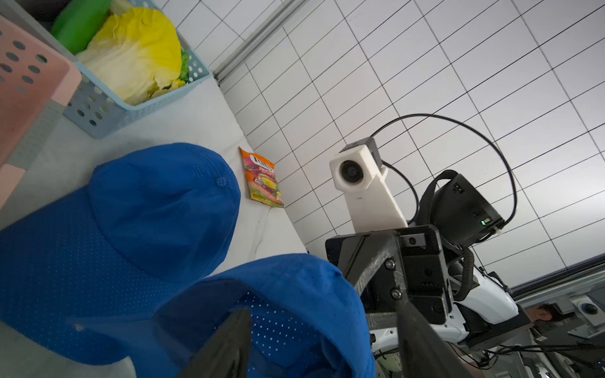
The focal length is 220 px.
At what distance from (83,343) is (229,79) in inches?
28.97

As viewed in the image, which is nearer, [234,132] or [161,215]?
[161,215]

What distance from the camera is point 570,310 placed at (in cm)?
50.6

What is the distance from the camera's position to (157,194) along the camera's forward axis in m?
0.28

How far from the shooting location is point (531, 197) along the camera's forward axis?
528 millimetres

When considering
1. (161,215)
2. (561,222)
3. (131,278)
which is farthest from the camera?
(561,222)

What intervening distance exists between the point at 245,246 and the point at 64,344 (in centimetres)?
28.7

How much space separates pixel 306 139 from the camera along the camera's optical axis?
700 mm

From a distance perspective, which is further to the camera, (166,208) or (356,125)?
(356,125)

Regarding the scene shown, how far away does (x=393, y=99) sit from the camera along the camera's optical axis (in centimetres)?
60.7

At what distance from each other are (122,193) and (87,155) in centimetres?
8.9

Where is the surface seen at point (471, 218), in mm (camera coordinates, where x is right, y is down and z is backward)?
(167, 27, -205)

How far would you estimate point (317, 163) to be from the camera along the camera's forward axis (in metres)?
0.70

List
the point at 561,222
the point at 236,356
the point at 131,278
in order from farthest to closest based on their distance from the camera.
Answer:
the point at 561,222 → the point at 131,278 → the point at 236,356

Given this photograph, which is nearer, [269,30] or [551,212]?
[551,212]

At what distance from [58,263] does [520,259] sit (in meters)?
0.88

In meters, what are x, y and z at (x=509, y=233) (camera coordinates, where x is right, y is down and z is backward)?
(0.556, 0.112, -0.550)

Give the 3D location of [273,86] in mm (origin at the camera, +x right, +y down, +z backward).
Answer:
(-91, -313, -714)

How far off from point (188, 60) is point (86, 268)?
42.4cm

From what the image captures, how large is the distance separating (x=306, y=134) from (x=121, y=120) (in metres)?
0.48

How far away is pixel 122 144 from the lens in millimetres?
347

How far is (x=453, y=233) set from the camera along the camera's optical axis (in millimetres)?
213

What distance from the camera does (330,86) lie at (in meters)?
0.66
